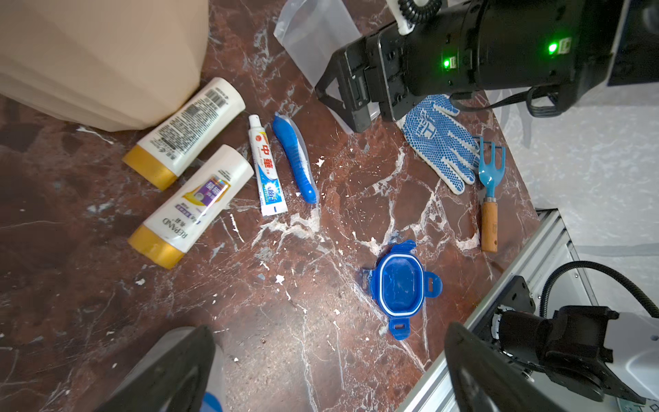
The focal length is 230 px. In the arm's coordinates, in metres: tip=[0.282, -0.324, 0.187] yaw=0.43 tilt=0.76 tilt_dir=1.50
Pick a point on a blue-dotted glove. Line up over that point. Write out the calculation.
Blue-dotted glove: pixel (438, 138)
Going straight down, the gripper lands at: (260, 283)
Error right in the image ≈ 0.268 m
Error up in the image ≈ 0.202 m
Image right, in the arm's axes = (cos(yaw), sin(yaw)) = (cos(0.43), sin(0.43)) = (0.909, 0.417)
Image up, in the arm's axes = (-sin(yaw), cos(yaw)) = (-0.417, 0.909)
Move = error right × image right + error up × image up = 0.268 × (0.909, 0.417) + 0.202 × (-0.417, 0.909) = (0.159, 0.295) m
Target = tip + move = (0.282, -0.324) + (0.159, 0.295) = (0.441, -0.029) m
Length of the move = √(0.159² + 0.295²) = 0.335 m
Lined up to begin with (within 0.02 m)? 0.335 ≥ 0.02, so no
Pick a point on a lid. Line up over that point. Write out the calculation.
Lid: pixel (145, 241)
Going straight down, the gripper lands at: (260, 283)
Error right in the image ≈ -0.102 m
Error up in the image ≈ 0.040 m
Image right, in the arm's axes = (cos(yaw), sin(yaw)) = (cos(0.43), sin(0.43)) = (0.909, 0.417)
Image up, in the arm's axes = (-sin(yaw), cos(yaw)) = (-0.417, 0.909)
Move = error right × image right + error up × image up = -0.102 × (0.909, 0.417) + 0.040 × (-0.417, 0.909) = (-0.109, -0.006) m
Target = tip + move = (0.282, -0.324) + (-0.109, -0.006) = (0.173, -0.330) m
Length of the move = √((-0.109)² + (-0.006)²) = 0.109 m
Lined up to begin with (within 0.02 m)? 0.109 ≥ 0.02, so no
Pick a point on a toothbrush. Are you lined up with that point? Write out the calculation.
Toothbrush: pixel (287, 132)
Going straight down, the gripper lands at: (260, 283)
Error right in the image ≈ 0.017 m
Error up in the image ≈ 0.160 m
Image right, in the arm's axes = (cos(yaw), sin(yaw)) = (cos(0.43), sin(0.43)) = (0.909, 0.417)
Image up, in the arm's axes = (-sin(yaw), cos(yaw)) = (-0.417, 0.909)
Move = error right × image right + error up × image up = 0.017 × (0.909, 0.417) + 0.160 × (-0.417, 0.909) = (-0.051, 0.153) m
Target = tip + move = (0.282, -0.324) + (-0.051, 0.153) = (0.231, -0.171) m
Length of the move = √((-0.051)² + 0.153²) = 0.161 m
Lined up (within 0.02 m)? 0.161 ≥ 0.02, so no
